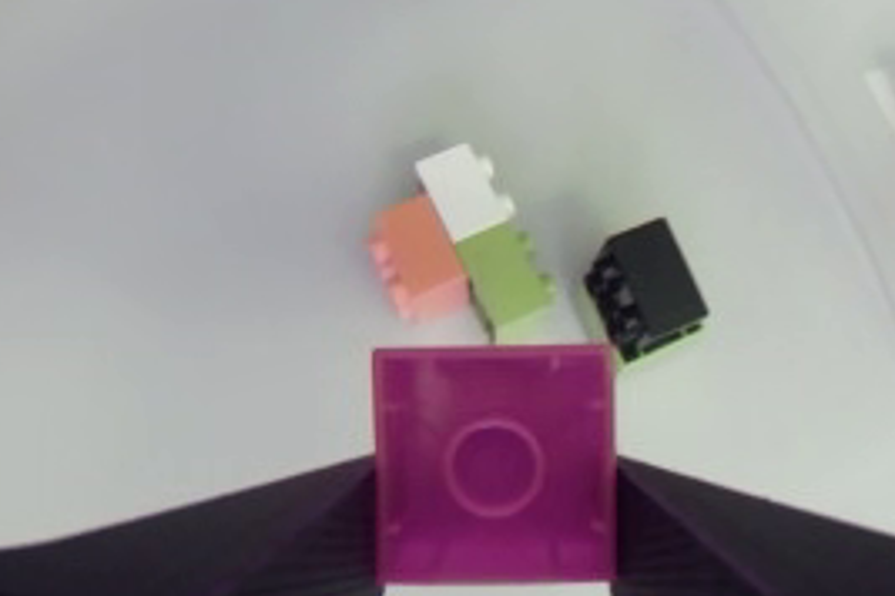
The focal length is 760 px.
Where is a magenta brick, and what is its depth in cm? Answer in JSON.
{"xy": [494, 470], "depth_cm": 9.5}
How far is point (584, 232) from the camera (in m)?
0.28
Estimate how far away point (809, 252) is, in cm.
27.6
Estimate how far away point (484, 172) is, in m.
0.25
